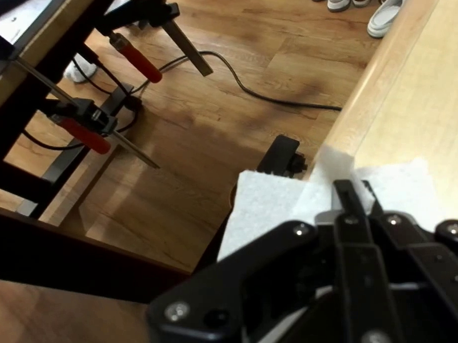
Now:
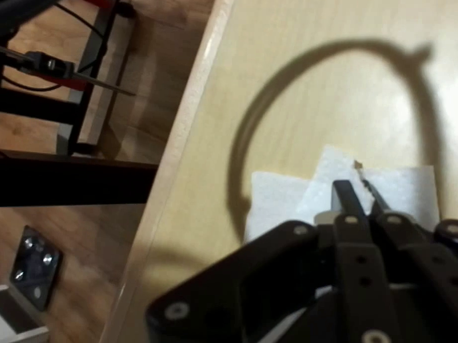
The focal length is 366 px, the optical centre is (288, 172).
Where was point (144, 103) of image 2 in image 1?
[126, 193]
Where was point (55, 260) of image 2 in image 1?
out of view
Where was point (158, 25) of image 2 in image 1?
[162, 121]
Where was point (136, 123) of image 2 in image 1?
[111, 212]
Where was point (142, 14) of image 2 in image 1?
[149, 110]
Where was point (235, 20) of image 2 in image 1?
[397, 69]
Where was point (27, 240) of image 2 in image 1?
out of view
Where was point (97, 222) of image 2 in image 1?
[25, 322]
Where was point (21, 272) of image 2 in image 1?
out of view
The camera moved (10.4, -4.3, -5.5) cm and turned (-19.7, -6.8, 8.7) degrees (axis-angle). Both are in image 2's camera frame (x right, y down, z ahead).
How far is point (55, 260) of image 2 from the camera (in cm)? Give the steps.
In image 1: out of view, so can't triangulate
Depth by eye ≈ 153.6 cm
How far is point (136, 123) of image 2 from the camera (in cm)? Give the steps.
In image 1: (111, 212)
Lens distortion: small
With the camera's turn undone = (111, 212) rotated by (19.7, 6.8, -8.7) degrees = (159, 108)
Shift in x = 159 - 136 = 23 px
Pixels from centre = 159 - 288 = -129 px
Depth = (focal length × move right - pixels from centre × move ahead) / shift = (366 × 10.4 - (-129) × (-5.5)) / 23 = (3806.4 - 709.5) / 23 = 3096.9 / 23 = 134.6 cm
